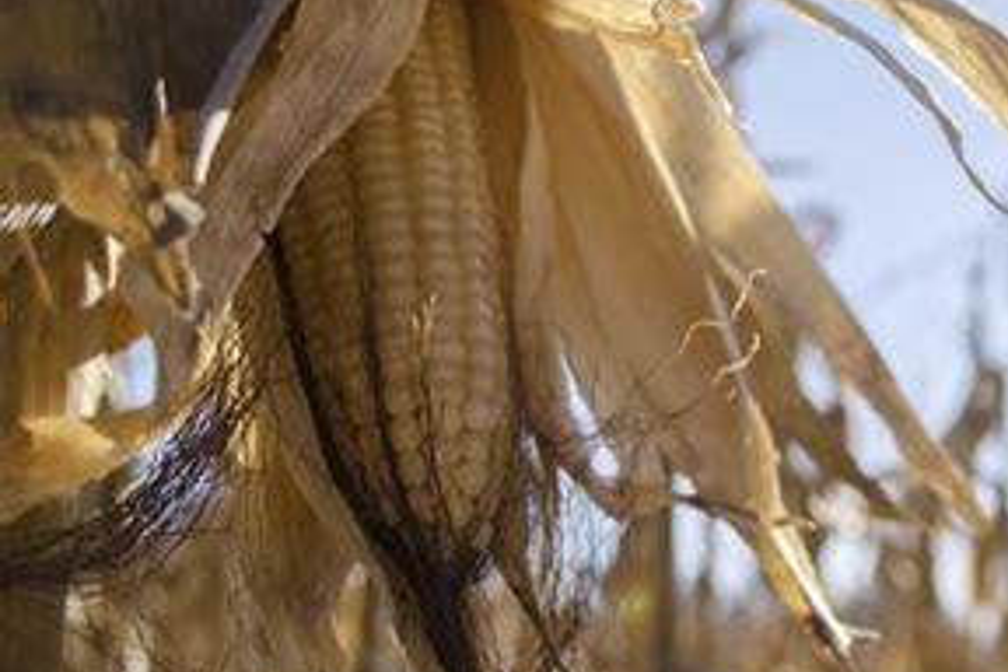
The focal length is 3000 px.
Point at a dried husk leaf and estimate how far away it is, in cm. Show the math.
Pixel: (656, 344)
Edges: (523, 22), (838, 652)
Size in pixels = sqrt((838 - 523)^2 + (652 - 22)^2) = 704 px
Real size: about 17.4 cm
Depth = focal length * real size / size in pixels = 3000 * 17.4 / 704 = 74.1 cm
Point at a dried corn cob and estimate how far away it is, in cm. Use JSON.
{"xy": [414, 344], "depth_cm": 64.6}
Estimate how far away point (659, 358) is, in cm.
73.5
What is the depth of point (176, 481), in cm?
66.5
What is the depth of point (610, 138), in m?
0.737
